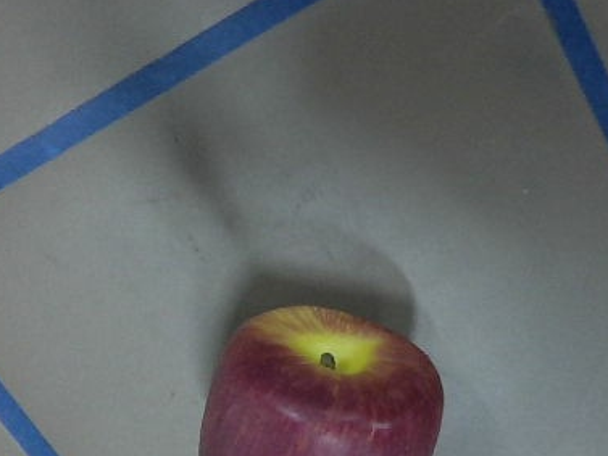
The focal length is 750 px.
3D dist pixel <228, 319> to pixel <486, 118> - 11.4cm
pixel <179, 118> depth (from camera) - 24.8cm
estimated depth of pixel <436, 137> - 24.8cm
Euclidean pixel <126, 448>–pixel <321, 257> - 10.5cm
